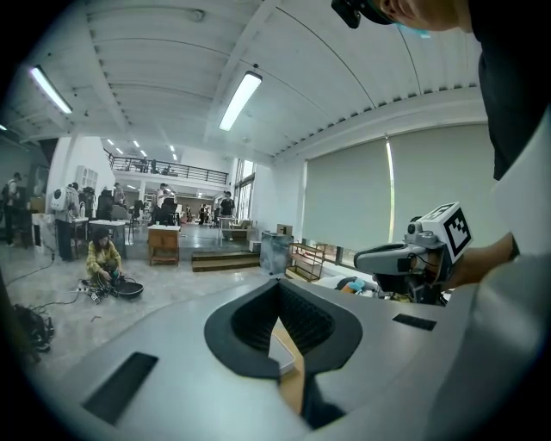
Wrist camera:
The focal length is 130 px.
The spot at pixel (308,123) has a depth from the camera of 2.12 meters.
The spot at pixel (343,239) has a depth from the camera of 2.17 meters.
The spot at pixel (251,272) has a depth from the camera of 2.60 meters.
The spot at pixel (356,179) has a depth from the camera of 2.01 meters.
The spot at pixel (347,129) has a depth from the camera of 1.84 meters.
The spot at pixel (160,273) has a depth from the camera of 1.80 meters.
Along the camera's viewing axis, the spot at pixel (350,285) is 1.36 meters out.
